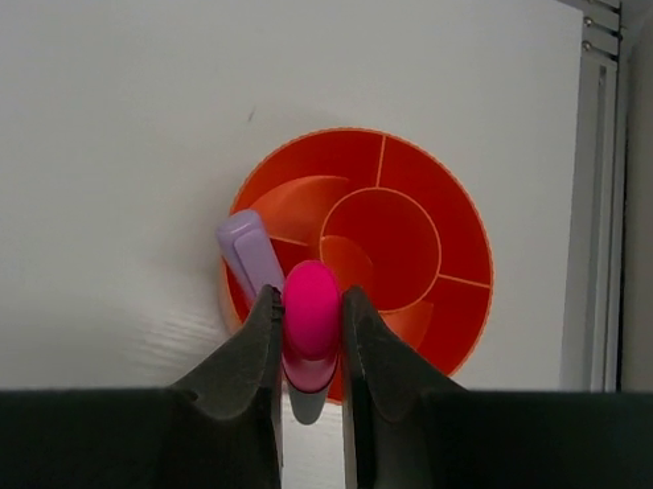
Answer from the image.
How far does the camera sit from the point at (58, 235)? Around 324 millimetres.
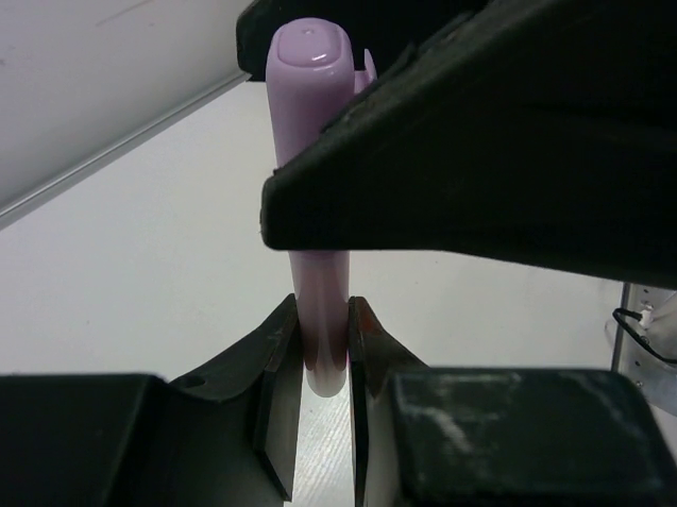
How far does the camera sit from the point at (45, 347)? Around 411 millimetres.
